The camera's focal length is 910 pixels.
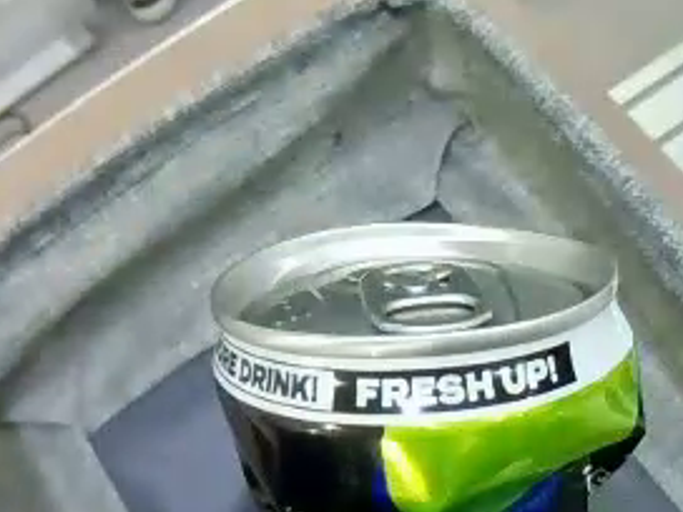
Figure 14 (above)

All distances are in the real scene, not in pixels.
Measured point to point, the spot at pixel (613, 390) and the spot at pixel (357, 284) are 3.6 centimeters apart.
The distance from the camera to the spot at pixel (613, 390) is 10.6 centimeters.
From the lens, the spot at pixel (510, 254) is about 12.4 centimeters away.
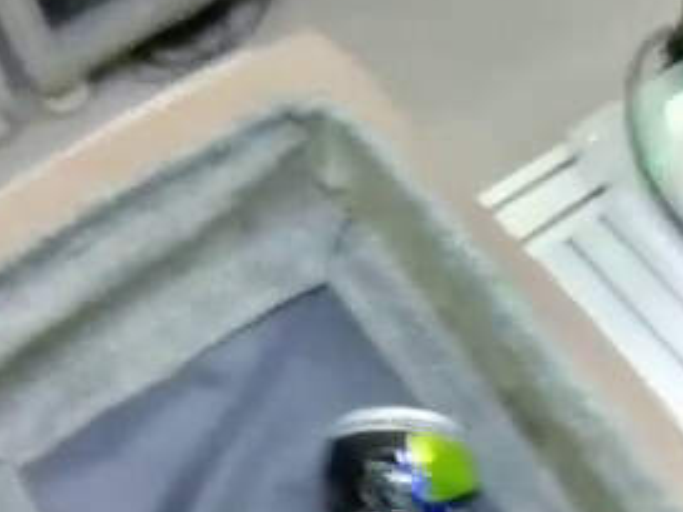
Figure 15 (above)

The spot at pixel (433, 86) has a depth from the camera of 160.7 centimeters.
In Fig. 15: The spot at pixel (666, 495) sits 27.7 centimeters from the camera.
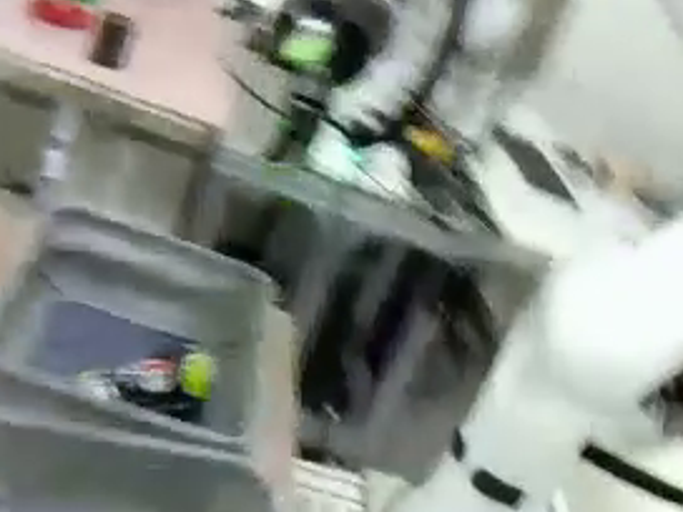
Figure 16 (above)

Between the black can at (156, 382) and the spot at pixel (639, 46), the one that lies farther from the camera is the spot at pixel (639, 46).
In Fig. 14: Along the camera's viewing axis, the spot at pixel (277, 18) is 40.7 centimeters out.
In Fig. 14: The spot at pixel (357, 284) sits 12.1 centimeters from the camera.
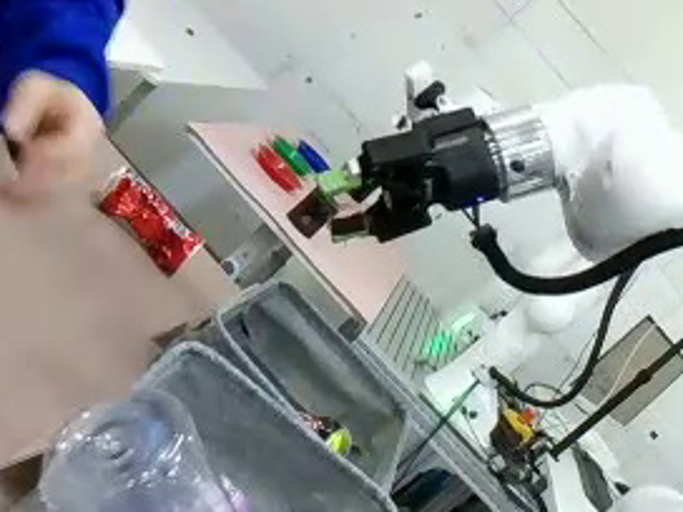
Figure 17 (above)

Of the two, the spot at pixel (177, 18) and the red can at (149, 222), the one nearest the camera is the red can at (149, 222).
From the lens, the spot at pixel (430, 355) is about 225.4 centimeters away.
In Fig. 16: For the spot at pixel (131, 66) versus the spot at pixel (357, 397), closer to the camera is the spot at pixel (131, 66).
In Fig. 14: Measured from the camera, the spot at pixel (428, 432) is 9.7 centimeters away.
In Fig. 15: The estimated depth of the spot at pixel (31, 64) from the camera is 148.2 centimeters.
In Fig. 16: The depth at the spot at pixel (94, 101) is 169.9 centimeters.
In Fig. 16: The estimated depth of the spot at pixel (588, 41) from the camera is 287.5 centimeters.
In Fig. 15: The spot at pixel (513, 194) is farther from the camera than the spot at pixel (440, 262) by 24.8 centimeters.
